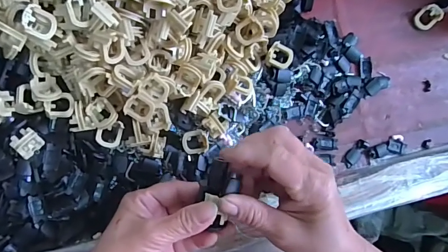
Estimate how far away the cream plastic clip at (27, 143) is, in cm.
30.8
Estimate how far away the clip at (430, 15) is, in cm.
40.2
